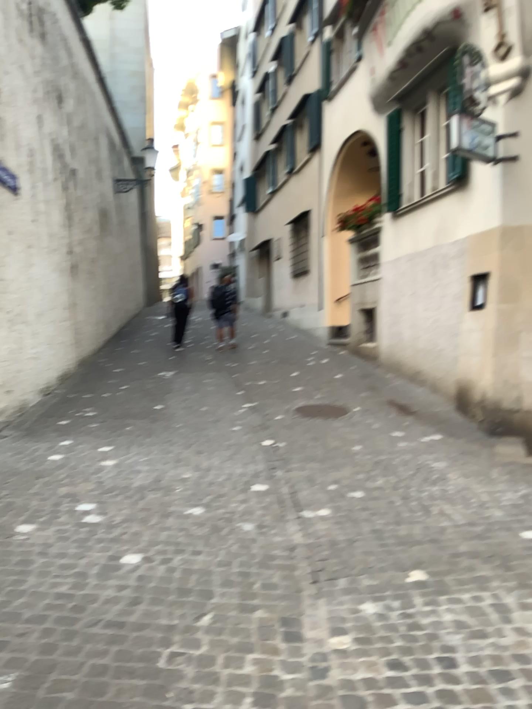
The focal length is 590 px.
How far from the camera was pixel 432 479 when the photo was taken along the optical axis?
191 inches

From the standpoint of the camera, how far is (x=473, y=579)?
3.02 meters

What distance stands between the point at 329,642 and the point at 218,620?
495 mm

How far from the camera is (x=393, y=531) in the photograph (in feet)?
12.1

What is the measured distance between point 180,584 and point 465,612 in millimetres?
1357

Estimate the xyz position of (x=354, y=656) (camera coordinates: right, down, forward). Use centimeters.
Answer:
(36, 124, 235)

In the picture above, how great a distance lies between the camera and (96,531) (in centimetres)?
351

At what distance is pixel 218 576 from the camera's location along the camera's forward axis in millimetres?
3025

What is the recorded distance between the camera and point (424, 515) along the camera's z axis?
3.99 meters

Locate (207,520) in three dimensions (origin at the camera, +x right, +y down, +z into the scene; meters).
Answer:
(-0.37, 1.14, 3.85)

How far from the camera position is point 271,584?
296 cm

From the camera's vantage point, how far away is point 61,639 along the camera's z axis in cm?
236

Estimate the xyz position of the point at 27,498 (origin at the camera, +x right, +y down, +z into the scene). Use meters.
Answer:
(-1.62, 1.04, 4.00)

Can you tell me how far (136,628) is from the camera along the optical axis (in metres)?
2.48
